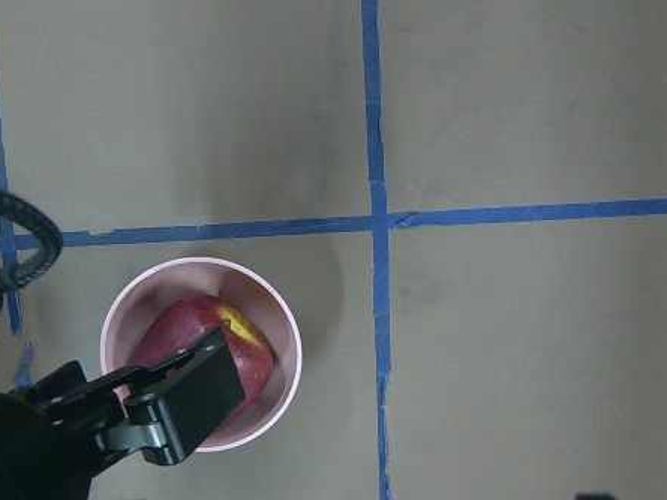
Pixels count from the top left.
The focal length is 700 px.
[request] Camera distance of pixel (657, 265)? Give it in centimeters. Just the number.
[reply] 45.8
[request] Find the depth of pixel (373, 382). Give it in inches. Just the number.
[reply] 18.3
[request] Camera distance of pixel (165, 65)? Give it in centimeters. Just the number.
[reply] 43.0
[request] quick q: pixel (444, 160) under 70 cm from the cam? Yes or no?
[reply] yes
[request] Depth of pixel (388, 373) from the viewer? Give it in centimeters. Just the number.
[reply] 46.4
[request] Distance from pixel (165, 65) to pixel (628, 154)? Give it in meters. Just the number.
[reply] 0.295
